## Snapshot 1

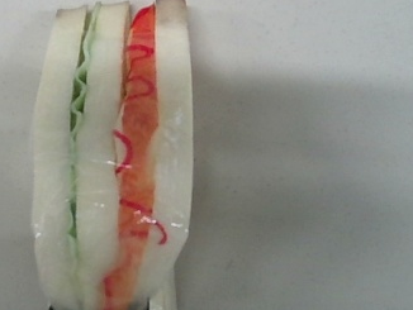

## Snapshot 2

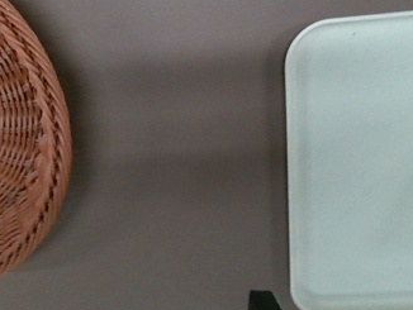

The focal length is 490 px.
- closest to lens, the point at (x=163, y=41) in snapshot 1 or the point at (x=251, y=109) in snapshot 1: the point at (x=163, y=41) in snapshot 1
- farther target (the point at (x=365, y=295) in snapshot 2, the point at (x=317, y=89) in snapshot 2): the point at (x=365, y=295) in snapshot 2
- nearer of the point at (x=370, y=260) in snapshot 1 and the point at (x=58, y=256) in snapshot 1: the point at (x=58, y=256) in snapshot 1
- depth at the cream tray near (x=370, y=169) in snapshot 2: 17 in
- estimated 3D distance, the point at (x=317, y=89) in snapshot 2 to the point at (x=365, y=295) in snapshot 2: 8 in
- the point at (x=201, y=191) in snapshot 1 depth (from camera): 8 in
